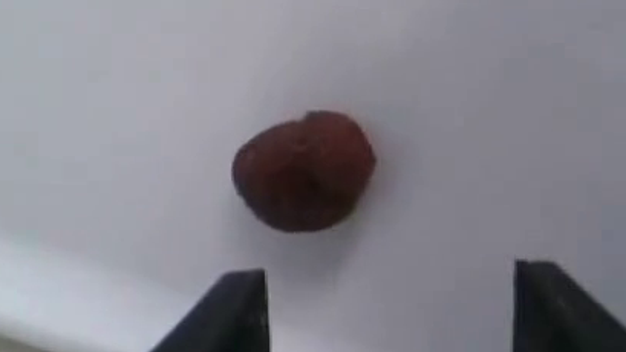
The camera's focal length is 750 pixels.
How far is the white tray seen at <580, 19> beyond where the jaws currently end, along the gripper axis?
4.6 cm
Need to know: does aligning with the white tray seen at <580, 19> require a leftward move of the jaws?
no
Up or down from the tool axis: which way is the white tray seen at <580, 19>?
up
